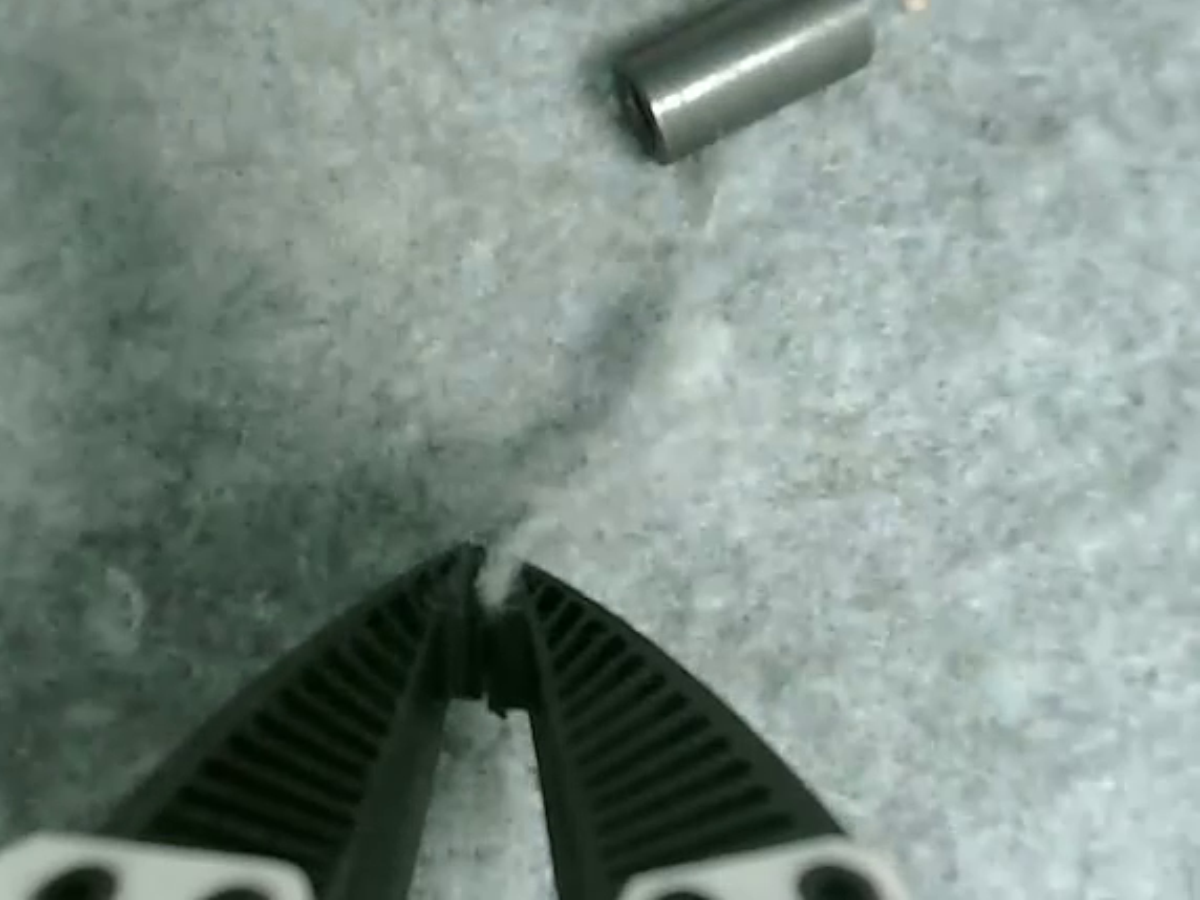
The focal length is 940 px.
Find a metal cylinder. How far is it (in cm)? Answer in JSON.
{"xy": [743, 55], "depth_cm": 12.9}
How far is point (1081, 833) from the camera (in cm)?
12.5
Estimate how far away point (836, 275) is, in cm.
13.6
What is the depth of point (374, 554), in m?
0.134
